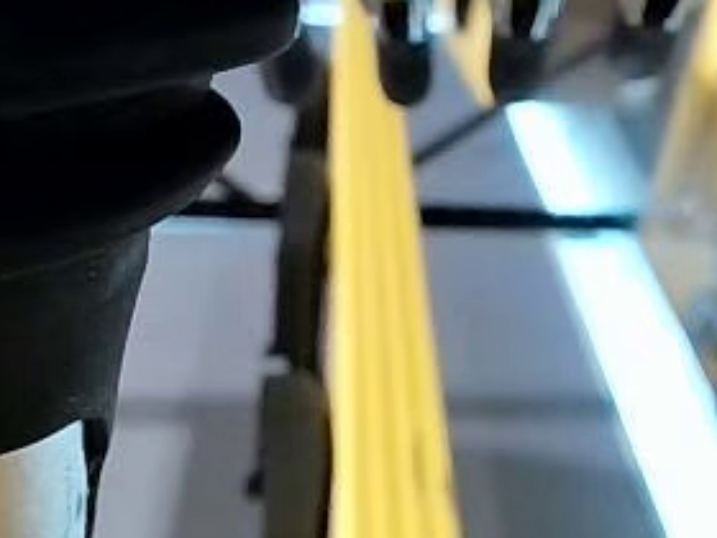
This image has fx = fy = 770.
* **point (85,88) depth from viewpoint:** 54 millimetres
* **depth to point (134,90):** 57 millimetres
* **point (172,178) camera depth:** 65 millimetres
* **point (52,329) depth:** 67 millimetres
